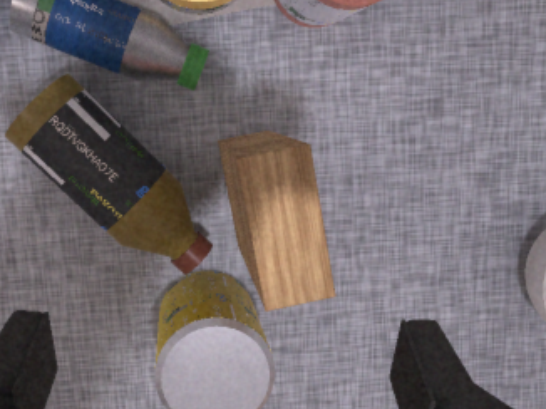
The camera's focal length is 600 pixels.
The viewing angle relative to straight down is 14 degrees.
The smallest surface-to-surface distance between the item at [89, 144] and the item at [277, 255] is 1.9 cm.
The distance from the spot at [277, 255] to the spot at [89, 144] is 14.8 cm.
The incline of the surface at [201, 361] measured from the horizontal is 0 degrees.
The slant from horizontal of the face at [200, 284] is 90 degrees.
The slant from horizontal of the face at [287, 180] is 0 degrees.
